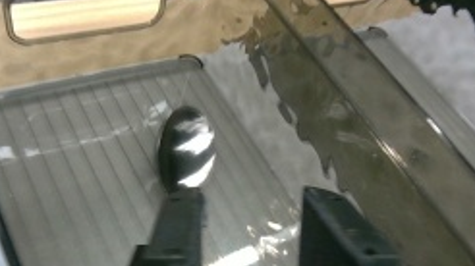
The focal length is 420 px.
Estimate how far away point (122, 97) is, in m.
0.253
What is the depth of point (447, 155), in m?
0.195
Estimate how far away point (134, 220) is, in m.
0.213
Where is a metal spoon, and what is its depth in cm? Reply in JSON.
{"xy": [188, 155], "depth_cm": 21.6}
